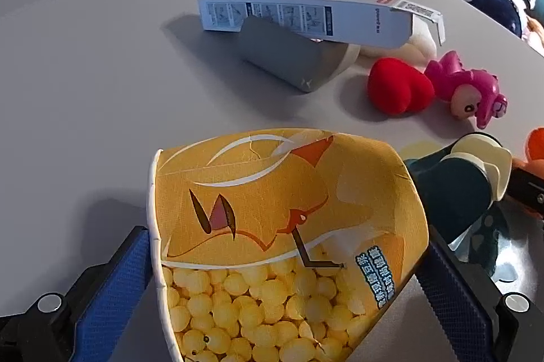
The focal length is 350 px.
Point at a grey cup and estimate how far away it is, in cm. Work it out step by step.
Position in the image: (290, 58)
Edges: (236, 41), (340, 72)
Apparent size = √((340 - 236)² + (72 - 41)²) = 109 px
Physical size ≈ 7.0 cm
Distance from the camera = focal length × physical size / apparent size = 350 × 7.0 / 109 = 22.5 cm
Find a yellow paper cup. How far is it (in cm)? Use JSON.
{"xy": [284, 266], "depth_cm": 9.8}
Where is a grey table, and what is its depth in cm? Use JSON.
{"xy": [31, 137], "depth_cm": 15.4}
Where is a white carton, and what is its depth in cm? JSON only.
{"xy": [301, 13], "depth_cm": 19.5}
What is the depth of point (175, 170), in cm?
11.7
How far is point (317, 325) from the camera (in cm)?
8.8
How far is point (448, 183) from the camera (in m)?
0.15
